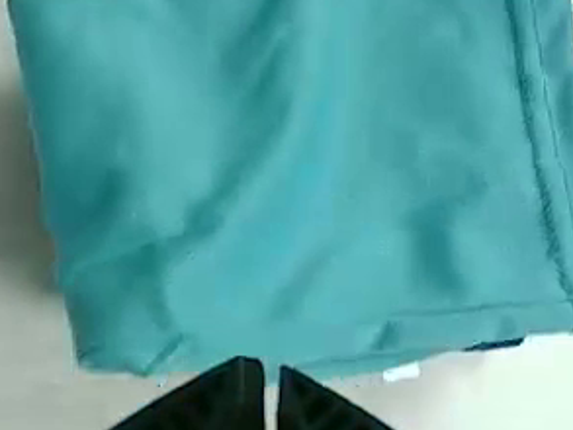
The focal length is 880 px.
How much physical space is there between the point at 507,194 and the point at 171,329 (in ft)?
0.377

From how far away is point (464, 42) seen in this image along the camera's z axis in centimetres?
28.6

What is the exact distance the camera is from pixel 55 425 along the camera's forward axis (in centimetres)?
30.7

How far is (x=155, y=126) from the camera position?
25.9 cm

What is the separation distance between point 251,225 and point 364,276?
39mm

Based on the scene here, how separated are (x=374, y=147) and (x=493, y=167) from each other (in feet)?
0.127

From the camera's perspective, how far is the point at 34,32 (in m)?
0.261

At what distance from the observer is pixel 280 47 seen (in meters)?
0.272

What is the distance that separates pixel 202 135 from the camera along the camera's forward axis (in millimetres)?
262

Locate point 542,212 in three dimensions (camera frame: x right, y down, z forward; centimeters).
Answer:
(8.2, -0.1, 27.9)

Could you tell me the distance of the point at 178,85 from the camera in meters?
0.266

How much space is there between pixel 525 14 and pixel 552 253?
0.252 ft

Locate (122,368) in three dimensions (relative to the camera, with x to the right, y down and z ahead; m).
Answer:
(-0.045, 0.042, 0.243)

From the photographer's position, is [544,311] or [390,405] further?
[390,405]

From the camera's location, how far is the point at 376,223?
27.3cm

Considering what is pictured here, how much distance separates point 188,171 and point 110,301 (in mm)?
44

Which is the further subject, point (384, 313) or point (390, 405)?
point (390, 405)

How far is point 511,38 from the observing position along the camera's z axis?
0.940 ft

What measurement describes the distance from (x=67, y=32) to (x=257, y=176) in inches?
2.70

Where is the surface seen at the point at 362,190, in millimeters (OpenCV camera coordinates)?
(24, -8, 275)
